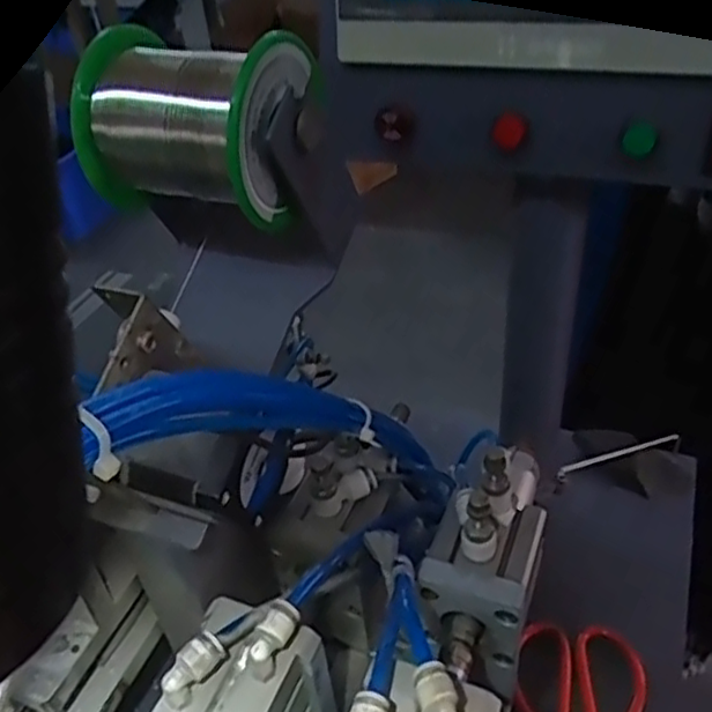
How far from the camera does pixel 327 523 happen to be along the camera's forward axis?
336 millimetres

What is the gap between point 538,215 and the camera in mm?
398

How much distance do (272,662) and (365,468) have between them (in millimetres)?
100

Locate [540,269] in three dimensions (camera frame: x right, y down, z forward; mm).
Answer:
(108, -50, 435)

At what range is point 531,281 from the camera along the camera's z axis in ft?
1.452

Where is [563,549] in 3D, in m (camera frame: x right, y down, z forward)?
(0.153, 0.142, 0.549)

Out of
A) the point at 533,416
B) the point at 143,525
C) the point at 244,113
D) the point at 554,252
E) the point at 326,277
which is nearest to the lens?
the point at 244,113

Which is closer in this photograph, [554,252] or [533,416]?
[554,252]

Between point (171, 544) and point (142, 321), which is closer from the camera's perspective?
point (142, 321)

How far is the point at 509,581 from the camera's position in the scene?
1.012 feet

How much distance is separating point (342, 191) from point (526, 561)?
178mm

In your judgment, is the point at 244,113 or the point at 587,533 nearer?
the point at 244,113

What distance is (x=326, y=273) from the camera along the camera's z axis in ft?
1.051

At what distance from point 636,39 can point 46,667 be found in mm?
356

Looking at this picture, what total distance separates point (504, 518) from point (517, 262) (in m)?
0.163

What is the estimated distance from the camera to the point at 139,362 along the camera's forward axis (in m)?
0.264

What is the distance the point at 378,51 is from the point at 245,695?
283 millimetres

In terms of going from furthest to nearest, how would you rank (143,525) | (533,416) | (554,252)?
(533,416) > (554,252) > (143,525)

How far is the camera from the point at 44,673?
12.02 inches

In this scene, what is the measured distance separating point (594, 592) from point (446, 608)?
0.280 m

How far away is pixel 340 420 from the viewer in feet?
0.912

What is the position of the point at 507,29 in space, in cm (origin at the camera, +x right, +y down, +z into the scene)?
(6.6, -14.3, 32.6)

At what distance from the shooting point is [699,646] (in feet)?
2.814
